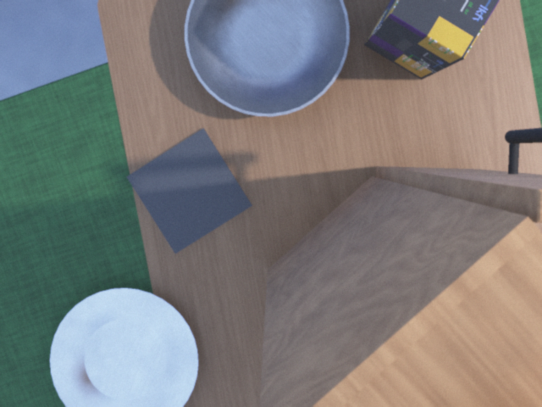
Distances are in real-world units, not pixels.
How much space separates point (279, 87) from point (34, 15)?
1064mm

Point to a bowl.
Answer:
(267, 51)

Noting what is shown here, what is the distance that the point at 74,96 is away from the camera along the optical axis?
984 millimetres

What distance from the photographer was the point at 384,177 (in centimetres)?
91.1

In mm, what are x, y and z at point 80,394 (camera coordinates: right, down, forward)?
(-208, 209, 991)

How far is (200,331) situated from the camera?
39.26 inches

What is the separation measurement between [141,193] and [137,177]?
18mm

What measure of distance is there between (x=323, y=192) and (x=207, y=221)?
13.1 cm

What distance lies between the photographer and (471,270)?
0.379 metres

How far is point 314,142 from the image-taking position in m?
0.985

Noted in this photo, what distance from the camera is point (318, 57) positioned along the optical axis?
0.966 meters

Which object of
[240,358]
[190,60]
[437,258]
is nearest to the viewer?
[437,258]

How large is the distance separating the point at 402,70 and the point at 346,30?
3.38 inches

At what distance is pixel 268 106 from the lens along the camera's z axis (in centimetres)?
95.4

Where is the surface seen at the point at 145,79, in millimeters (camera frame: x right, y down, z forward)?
(-136, -135, 982)

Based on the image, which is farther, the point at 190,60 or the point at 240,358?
the point at 240,358

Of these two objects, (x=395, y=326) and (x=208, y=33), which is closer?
(x=395, y=326)

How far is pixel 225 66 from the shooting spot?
971 millimetres
